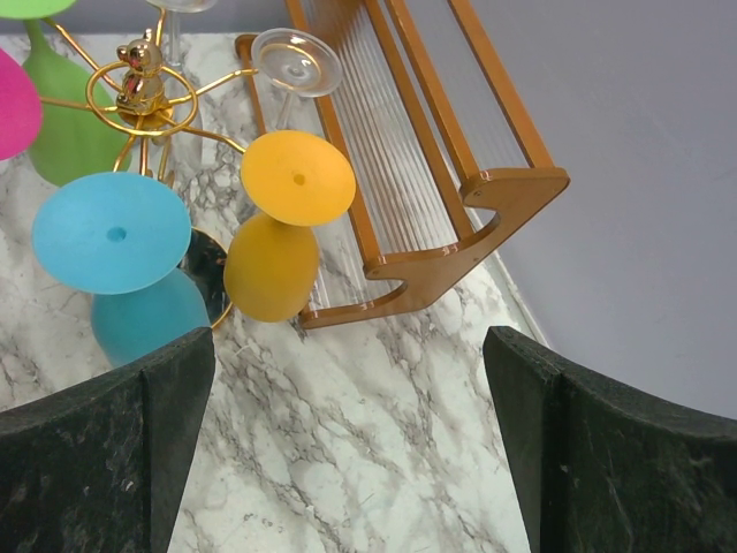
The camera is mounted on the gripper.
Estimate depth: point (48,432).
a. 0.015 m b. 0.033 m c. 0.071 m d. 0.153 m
c
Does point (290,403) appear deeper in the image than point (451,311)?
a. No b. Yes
a
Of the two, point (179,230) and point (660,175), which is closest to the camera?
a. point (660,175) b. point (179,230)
b
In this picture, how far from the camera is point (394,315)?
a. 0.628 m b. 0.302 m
a
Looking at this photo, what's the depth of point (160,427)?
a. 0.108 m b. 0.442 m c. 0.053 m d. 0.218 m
a
